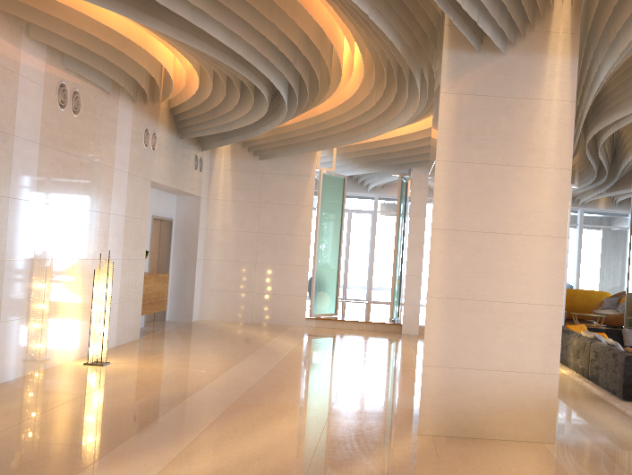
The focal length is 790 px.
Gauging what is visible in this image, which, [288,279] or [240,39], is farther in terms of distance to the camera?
[288,279]

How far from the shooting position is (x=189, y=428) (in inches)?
275

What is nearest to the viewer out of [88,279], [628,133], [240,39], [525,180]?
[525,180]

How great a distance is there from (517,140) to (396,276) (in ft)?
33.9

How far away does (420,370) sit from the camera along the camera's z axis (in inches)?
294

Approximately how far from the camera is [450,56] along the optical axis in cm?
721

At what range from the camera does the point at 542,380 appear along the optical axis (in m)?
7.05

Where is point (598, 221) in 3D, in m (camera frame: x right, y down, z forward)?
(8.71, -0.49, 23.84)

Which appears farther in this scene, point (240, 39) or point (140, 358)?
point (140, 358)

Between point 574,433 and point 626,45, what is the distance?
367 centimetres

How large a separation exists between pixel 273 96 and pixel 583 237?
14918mm

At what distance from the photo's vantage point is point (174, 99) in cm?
1387

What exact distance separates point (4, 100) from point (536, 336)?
578 centimetres

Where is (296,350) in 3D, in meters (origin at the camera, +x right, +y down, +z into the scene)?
(-0.30, 1.82, 12.86)

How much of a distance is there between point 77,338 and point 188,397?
292 cm

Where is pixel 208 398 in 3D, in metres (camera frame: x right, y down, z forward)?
(-1.12, 1.68, 8.42)

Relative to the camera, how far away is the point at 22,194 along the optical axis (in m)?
8.92

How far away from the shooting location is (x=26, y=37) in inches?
345

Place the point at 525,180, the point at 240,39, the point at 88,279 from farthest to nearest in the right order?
the point at 88,279
the point at 240,39
the point at 525,180

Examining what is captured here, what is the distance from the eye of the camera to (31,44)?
8901 mm

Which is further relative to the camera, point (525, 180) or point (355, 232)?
point (355, 232)

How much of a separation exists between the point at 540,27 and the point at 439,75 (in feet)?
3.33

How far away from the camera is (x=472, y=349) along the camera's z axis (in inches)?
280
